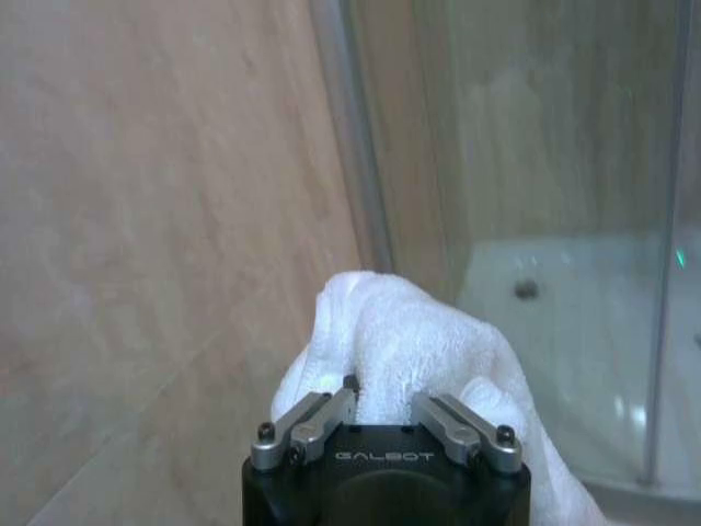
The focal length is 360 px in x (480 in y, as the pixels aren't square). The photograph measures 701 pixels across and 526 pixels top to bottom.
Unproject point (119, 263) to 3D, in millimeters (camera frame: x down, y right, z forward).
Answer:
(-1, -176, 268)

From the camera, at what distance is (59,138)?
237 mm

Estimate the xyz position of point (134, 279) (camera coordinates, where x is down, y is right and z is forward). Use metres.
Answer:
(0.008, -0.171, 0.278)

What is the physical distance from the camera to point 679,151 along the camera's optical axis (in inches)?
15.66

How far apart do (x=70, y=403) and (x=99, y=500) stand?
0.195 ft

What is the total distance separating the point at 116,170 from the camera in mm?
267

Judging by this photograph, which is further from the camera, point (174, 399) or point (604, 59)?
point (604, 59)

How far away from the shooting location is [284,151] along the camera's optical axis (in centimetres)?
42.9

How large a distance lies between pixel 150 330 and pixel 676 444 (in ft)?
2.28

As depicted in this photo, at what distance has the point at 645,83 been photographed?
387mm

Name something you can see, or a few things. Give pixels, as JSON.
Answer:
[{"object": "towel", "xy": [405, 351]}]

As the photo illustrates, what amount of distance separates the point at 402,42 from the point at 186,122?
0.975ft

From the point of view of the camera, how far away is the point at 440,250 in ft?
1.83

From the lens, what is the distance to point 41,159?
9.00 inches

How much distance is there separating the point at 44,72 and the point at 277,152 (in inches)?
8.60

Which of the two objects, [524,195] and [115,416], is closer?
[115,416]

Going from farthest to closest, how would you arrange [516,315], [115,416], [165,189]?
[516,315]
[165,189]
[115,416]

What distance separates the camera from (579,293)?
0.49 meters
